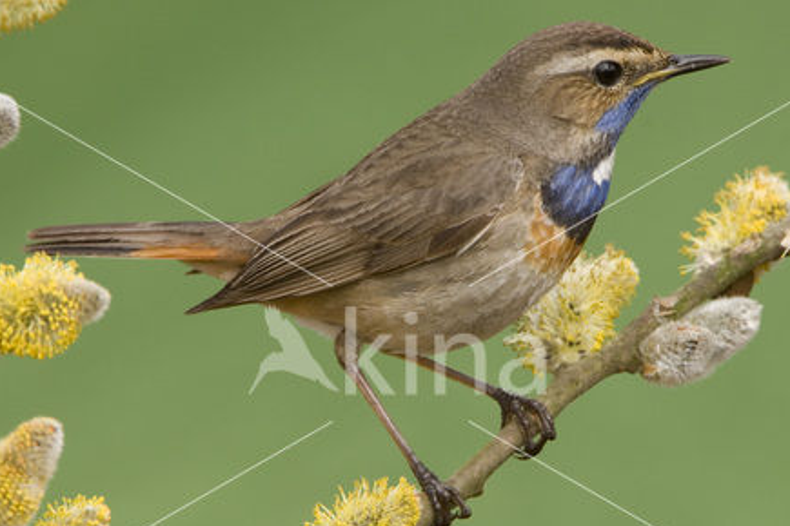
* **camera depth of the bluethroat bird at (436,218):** 40cm
